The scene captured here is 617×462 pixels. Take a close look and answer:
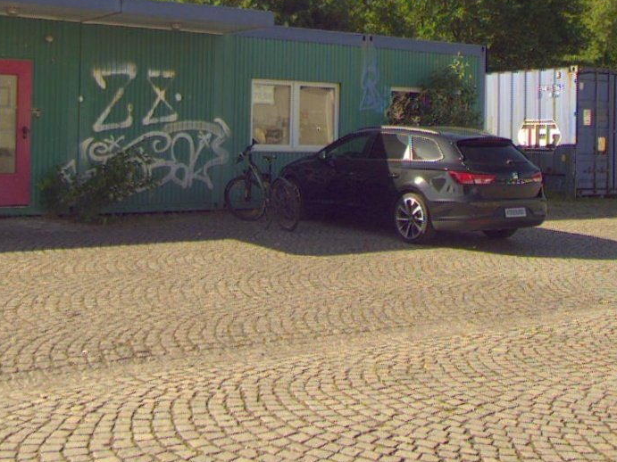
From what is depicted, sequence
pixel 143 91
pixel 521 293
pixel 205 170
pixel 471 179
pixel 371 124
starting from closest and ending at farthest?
1. pixel 521 293
2. pixel 471 179
3. pixel 143 91
4. pixel 205 170
5. pixel 371 124

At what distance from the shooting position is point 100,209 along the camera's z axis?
12445mm

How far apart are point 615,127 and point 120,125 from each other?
37.4 feet

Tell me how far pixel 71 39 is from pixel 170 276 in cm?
548

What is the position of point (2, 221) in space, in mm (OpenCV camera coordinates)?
(-4132, -113, 11650)

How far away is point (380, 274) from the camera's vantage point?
9.09m

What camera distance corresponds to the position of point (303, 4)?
114 ft

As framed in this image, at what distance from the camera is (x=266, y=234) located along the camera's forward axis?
1142cm

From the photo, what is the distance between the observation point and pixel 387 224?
1286 centimetres

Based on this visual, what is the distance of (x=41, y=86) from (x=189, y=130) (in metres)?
2.51

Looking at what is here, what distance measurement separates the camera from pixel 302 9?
34656mm

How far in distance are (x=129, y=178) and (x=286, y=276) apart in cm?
503

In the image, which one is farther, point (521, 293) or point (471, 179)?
point (471, 179)

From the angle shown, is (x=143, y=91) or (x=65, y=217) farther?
(x=143, y=91)

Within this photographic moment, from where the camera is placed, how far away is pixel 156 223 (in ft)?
39.7

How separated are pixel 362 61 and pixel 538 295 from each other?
8280 mm

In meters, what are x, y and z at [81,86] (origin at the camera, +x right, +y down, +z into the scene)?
(-3.38, -2.05, 12.69)

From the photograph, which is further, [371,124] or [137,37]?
[371,124]

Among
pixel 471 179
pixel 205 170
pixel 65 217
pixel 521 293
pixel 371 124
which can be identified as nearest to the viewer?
pixel 521 293

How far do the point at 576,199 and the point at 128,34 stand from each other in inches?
381

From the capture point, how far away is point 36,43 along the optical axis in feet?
40.0

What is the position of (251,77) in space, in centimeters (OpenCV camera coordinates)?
(-96, -247, 1454)

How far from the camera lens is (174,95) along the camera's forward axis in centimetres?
1364
